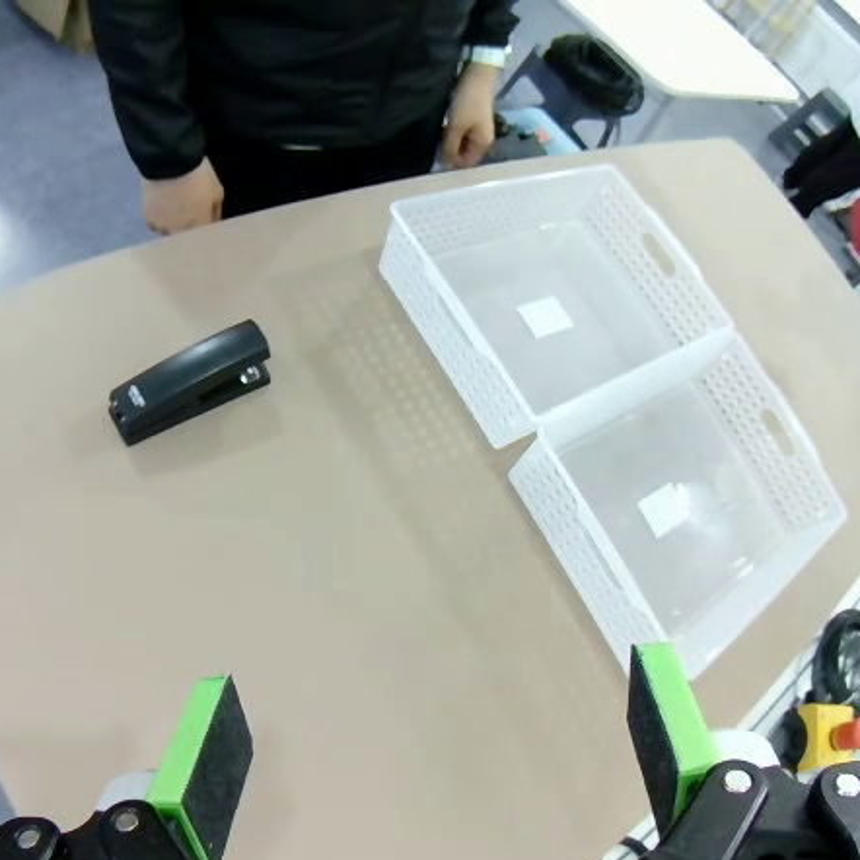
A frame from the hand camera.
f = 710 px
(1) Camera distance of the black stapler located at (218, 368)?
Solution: 46.7 centimetres
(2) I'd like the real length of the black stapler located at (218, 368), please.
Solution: 11.7 centimetres
